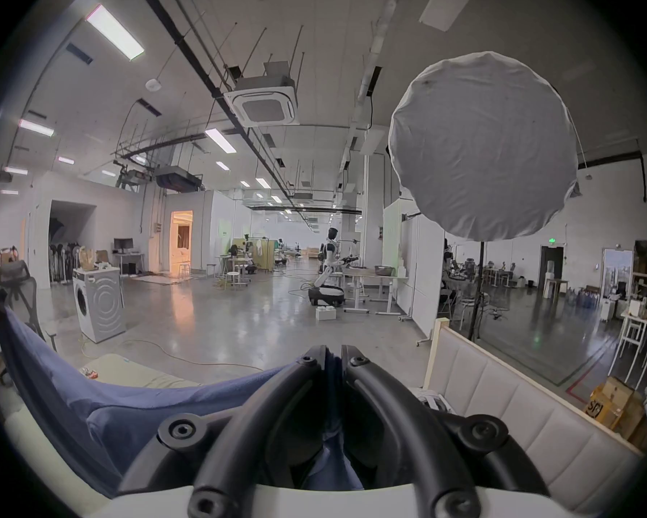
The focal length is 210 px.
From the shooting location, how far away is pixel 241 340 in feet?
7.847

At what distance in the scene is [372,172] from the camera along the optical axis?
5706 mm

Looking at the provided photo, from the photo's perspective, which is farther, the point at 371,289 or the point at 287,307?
the point at 371,289

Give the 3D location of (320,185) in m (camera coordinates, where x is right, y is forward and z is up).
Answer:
(-0.149, 7.651, 2.854)

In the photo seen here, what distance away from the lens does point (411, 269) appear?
3.307 meters

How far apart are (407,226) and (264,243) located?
478.9 cm

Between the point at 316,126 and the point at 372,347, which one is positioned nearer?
the point at 372,347

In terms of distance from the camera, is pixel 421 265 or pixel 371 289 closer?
pixel 421 265

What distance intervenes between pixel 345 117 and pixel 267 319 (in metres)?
5.770

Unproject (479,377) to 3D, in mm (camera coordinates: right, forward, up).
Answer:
(531, 491, -405)

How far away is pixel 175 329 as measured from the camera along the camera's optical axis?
93.17 inches

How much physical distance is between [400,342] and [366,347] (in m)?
0.494

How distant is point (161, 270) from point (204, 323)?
520.7 cm

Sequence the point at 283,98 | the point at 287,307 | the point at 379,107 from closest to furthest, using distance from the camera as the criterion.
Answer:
the point at 283,98 → the point at 287,307 → the point at 379,107

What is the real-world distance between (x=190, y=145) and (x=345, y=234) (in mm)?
6371

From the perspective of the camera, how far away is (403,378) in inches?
64.95

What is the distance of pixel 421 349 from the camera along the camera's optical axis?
2.202m

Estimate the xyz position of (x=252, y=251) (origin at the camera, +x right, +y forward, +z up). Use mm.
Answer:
(-2438, 6841, 281)

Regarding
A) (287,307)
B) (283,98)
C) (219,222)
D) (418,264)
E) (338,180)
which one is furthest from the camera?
(338,180)

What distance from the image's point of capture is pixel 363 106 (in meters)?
3.881

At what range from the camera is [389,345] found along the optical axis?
2369mm

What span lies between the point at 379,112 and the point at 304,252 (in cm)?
498.7

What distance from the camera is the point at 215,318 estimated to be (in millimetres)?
3047
